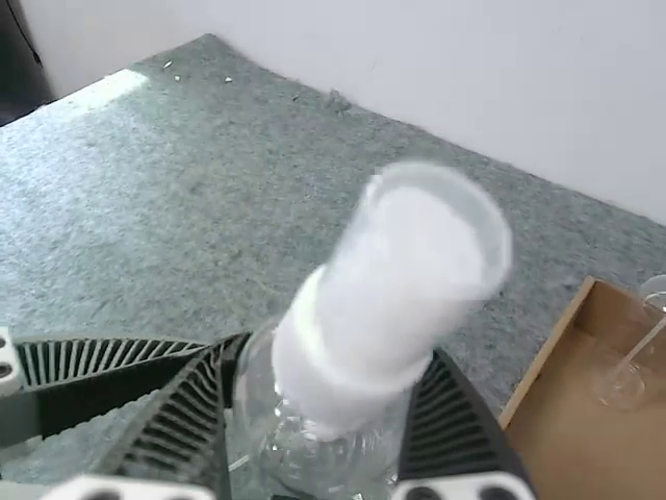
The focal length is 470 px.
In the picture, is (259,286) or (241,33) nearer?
(259,286)

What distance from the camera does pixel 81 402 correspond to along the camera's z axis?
15.1 cm

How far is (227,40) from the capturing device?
2.027 feet

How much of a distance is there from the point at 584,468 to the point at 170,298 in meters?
0.30

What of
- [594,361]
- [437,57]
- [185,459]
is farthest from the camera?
[437,57]

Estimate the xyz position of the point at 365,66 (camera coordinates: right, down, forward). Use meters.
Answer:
(0.025, -0.197, 0.502)

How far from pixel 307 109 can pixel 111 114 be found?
0.22m

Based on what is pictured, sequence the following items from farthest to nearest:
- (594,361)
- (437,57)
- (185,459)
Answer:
(437,57) > (594,361) > (185,459)

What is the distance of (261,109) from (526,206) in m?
0.29

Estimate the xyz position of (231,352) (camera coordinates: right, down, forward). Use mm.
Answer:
(-27, 25, 115)

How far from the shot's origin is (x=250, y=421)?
4.36 inches

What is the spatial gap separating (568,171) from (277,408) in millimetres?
411

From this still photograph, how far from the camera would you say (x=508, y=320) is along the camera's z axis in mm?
350

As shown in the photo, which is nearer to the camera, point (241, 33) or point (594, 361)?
point (594, 361)

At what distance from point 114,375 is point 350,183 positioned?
30.5 cm

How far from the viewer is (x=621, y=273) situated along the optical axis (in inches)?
15.06

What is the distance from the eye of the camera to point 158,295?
0.35m

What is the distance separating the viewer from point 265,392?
0.11 m

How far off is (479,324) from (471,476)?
0.928 feet

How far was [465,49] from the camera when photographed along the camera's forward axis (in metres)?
0.43

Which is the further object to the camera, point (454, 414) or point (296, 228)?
point (296, 228)

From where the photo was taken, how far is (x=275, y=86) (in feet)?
1.83

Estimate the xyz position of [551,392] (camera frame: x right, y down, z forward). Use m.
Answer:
(0.138, 0.093, 0.312)
